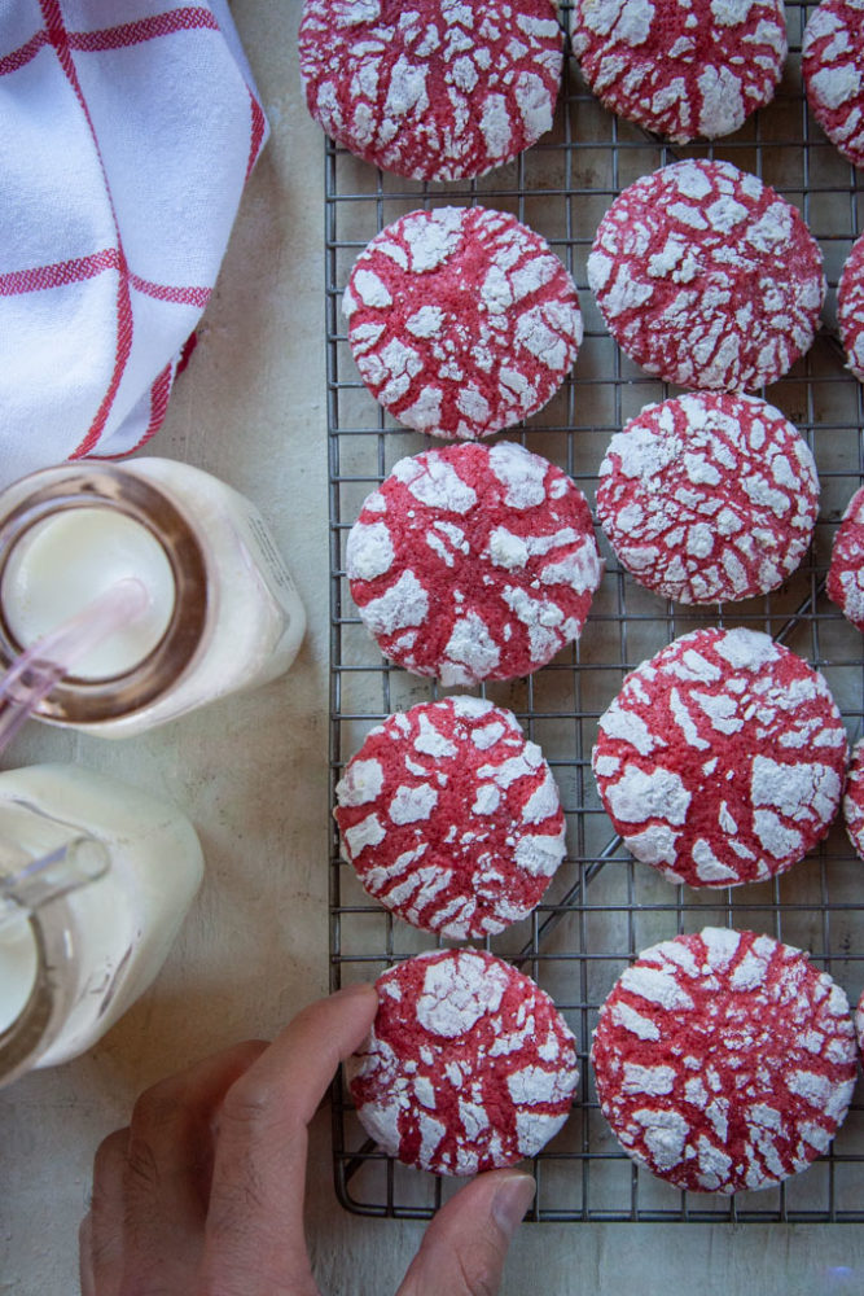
Compute the norm of the vector from the crackle cookie at column 724, row 1062 to the round cookie at column 722, row 760. Measure in meters. About 0.071 meters.
How far away from the viewer does the round cookie at column 722, row 760 sit, in meters? About 0.396 meters.
how about the crackle cookie at column 724, row 1062, is it farther than 0.93 meters from the camera No.
What's the range from the camera to the spot at pixel column 197, row 999, in meters? About 0.426 meters.
Compute the depth of the spot at pixel column 218, row 423 in camera coordinates. Measure in meters. About 0.431 meters.
